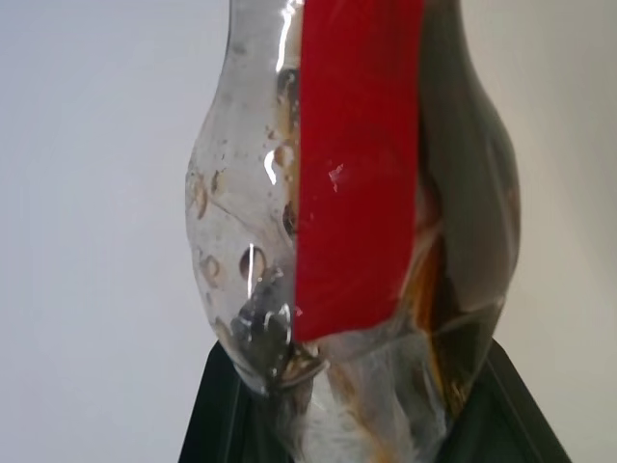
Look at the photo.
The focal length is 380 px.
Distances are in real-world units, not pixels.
How much distance lies between pixel (492, 355) and pixel (186, 440), point to point? around 5.8 cm
How much distance lies between pixel (543, 439) and pixel (260, 414), point to point? around 4.7 cm
How much distance lies between pixel (196, 448) and pixel (511, 399), point to point? around 5.4 cm
camera to pixel (511, 399) distance pls around 6.6 cm
How far away from the viewer does pixel (209, 429) sit? around 6.1 cm
